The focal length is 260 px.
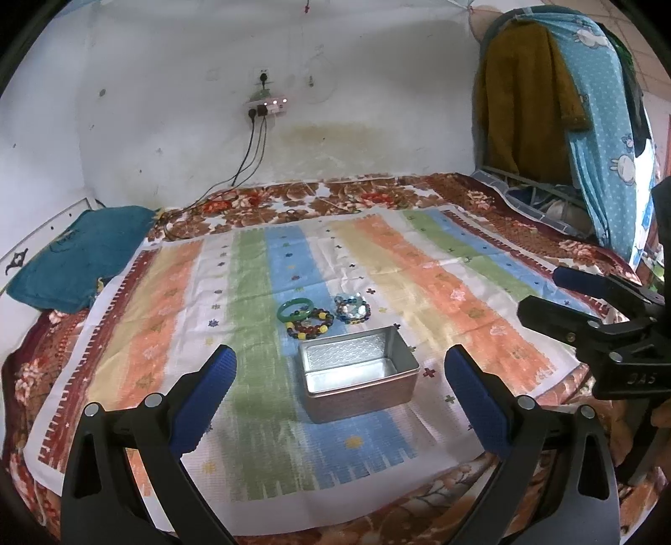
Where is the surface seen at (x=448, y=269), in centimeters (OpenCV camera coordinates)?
(27.8, -1.8, 62.2)

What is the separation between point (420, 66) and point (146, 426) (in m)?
1.501

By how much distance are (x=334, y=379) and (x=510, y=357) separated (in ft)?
0.997

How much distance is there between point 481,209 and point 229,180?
3.830 feet

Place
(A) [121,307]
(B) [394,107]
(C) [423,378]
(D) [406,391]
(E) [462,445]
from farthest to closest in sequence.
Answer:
(B) [394,107]
(A) [121,307]
(C) [423,378]
(D) [406,391]
(E) [462,445]

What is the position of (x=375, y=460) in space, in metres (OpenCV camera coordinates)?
(0.041, 0.210, 0.238)

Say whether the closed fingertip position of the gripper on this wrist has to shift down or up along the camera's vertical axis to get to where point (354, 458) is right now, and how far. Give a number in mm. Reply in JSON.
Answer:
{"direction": "down", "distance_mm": 175}

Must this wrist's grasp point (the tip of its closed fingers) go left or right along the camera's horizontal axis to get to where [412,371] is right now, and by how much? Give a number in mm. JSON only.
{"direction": "right", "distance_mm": 89}

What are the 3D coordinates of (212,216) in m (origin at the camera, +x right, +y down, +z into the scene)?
(-0.510, -0.240, 0.928)

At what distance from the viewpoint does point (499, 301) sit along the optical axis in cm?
50.0

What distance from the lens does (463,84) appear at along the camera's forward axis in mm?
1025

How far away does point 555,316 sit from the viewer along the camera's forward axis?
0.095 meters

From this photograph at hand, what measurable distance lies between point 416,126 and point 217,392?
137.6 centimetres

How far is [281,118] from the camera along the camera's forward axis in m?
0.939

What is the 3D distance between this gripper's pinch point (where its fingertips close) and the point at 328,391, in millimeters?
168

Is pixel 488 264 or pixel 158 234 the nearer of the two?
pixel 488 264

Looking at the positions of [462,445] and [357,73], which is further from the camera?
[357,73]

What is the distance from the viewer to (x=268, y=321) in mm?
472

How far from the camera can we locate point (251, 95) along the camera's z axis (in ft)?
2.759

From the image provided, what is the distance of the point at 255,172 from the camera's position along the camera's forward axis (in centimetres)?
103.6

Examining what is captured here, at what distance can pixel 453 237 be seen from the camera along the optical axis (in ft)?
2.654

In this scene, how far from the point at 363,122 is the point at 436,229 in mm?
629

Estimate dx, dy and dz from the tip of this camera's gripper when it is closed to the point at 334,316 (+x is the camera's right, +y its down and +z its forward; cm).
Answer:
(-0.9, 4.1, 35.4)

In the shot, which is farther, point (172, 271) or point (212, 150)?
point (212, 150)

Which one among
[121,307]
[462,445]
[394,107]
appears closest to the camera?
[462,445]

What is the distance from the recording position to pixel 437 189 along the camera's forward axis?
1.142 metres

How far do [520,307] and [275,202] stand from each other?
3.416 feet
